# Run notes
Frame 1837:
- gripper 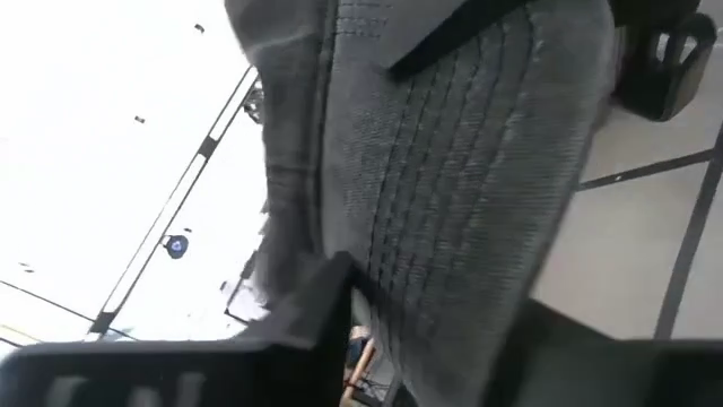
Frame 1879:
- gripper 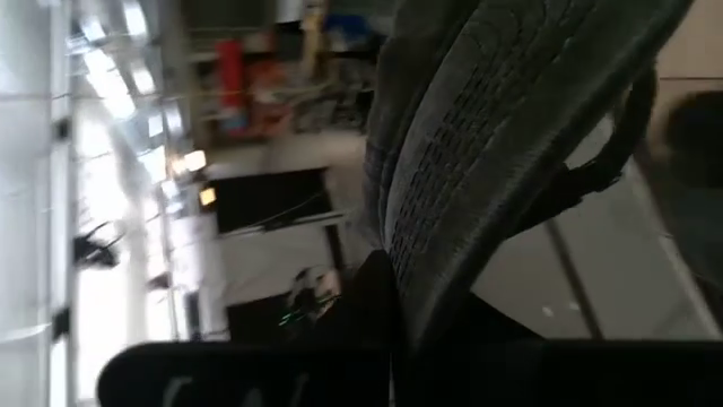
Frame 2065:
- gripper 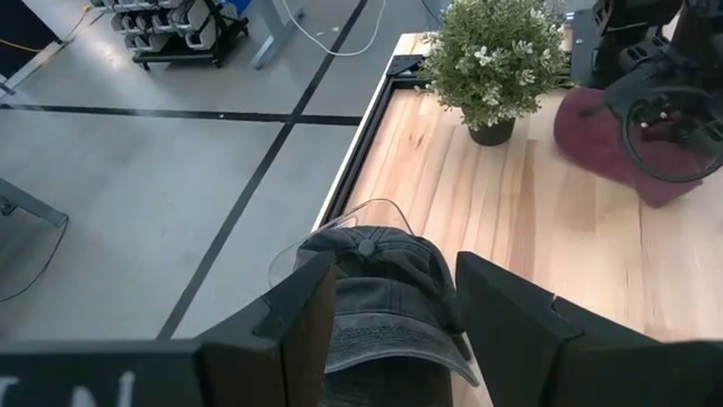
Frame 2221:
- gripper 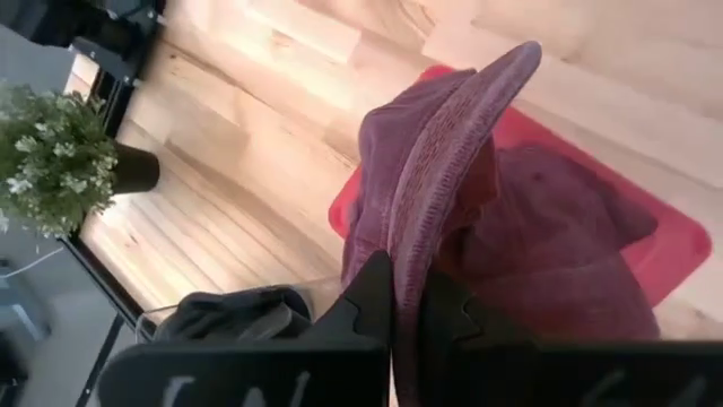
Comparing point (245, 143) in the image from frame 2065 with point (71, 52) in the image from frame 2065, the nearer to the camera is point (245, 143) in the image from frame 2065.
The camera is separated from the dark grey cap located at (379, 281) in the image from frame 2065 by 0.3 m.
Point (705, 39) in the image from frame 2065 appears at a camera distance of 0.3 m.
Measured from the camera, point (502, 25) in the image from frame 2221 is 0.4 m away.
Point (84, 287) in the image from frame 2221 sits 2.1 m from the camera.
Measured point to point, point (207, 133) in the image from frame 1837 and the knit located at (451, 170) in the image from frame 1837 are 2.7 m apart.
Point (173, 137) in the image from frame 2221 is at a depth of 0.6 m.
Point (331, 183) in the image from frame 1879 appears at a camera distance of 5.0 m.
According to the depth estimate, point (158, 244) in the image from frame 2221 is 0.6 m from the camera.
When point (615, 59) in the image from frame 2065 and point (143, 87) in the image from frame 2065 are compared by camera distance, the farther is point (143, 87) in the image from frame 2065.
